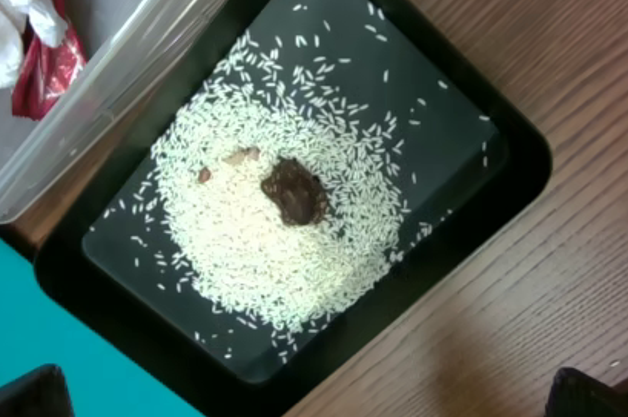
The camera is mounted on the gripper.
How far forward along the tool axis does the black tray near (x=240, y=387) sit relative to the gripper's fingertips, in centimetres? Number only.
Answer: 20.7
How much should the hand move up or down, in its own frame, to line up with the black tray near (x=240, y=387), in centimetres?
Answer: 19.9 down
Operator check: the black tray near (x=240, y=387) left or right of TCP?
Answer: left
